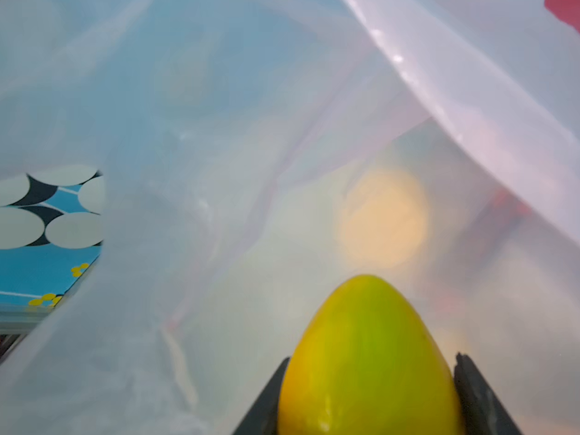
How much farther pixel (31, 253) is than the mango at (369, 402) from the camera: 0.562 metres.
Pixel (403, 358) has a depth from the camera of 0.072 metres.
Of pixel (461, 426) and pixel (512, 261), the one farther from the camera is pixel (512, 261).
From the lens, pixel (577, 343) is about 0.192 metres away.
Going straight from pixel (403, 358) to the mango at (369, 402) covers 0.012 metres.
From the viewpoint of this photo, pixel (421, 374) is 0.071 metres away.
